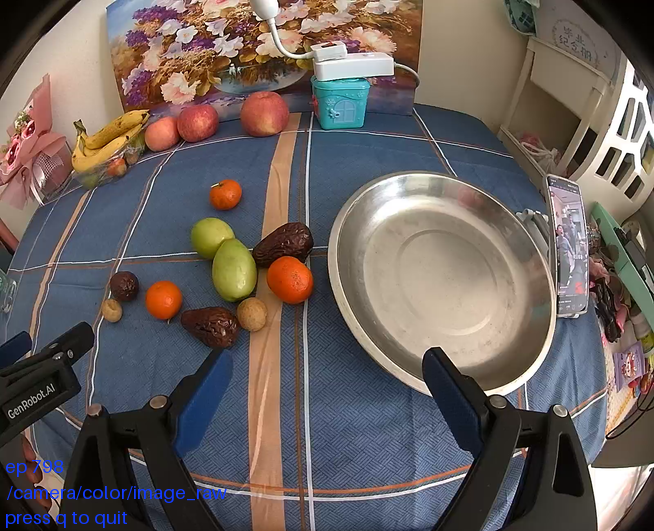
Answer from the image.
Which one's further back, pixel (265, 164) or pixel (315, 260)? pixel (265, 164)
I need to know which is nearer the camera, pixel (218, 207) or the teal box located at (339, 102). pixel (218, 207)
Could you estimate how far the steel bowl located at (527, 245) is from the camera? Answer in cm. approximately 21.3 cm
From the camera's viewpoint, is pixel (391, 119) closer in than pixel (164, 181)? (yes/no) no
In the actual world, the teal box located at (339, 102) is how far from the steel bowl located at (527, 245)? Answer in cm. approximately 31.9 cm
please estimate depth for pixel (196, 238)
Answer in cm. approximately 21.5 cm
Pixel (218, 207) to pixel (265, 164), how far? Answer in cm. approximately 9.0 cm
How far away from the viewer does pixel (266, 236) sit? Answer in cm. approximately 22.6 cm
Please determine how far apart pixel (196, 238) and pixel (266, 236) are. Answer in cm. approximately 7.0 cm
